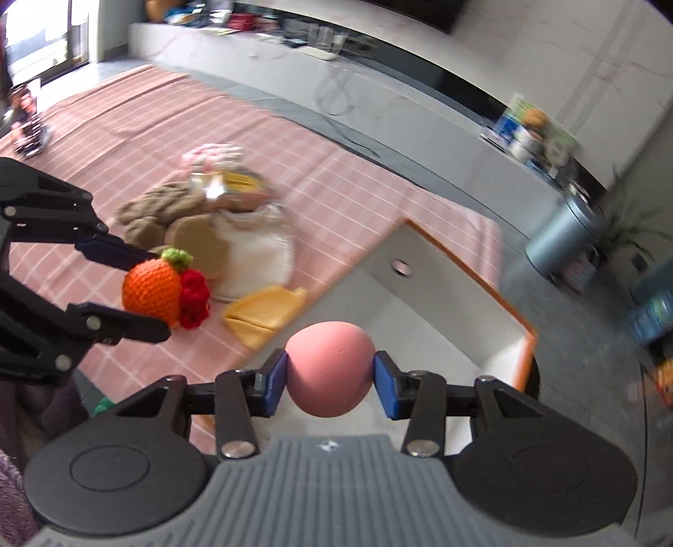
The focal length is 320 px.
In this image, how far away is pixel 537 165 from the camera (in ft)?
4.214

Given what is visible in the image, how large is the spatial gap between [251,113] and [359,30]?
1251mm

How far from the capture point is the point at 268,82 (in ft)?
4.941

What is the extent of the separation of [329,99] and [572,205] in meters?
1.324

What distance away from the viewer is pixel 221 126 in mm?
577

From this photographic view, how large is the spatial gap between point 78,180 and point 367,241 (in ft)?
1.736

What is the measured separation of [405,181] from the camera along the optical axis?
0.628 m

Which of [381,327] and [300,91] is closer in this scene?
[381,327]

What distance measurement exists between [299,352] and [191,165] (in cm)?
43.1

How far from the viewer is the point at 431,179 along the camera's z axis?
4.858 feet

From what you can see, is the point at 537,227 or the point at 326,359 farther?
the point at 537,227

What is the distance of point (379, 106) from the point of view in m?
1.383

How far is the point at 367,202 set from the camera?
0.549 meters

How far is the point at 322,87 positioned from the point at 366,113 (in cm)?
27.4

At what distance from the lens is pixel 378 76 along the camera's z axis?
53.61 inches

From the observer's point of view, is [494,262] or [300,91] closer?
[494,262]

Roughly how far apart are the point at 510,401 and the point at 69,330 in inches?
7.21

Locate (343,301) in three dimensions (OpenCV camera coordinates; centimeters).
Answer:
(1.2, 2.2, 40.4)

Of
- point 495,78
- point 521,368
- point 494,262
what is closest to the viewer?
point 521,368

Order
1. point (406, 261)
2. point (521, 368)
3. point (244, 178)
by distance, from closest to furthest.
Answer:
point (521, 368), point (406, 261), point (244, 178)

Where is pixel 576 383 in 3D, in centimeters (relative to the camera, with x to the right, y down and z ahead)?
(104.8, 42.8, 100.5)

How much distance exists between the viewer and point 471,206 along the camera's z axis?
144.8cm

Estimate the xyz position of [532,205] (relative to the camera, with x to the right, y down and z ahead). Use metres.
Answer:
(1.023, -0.404, 1.346)
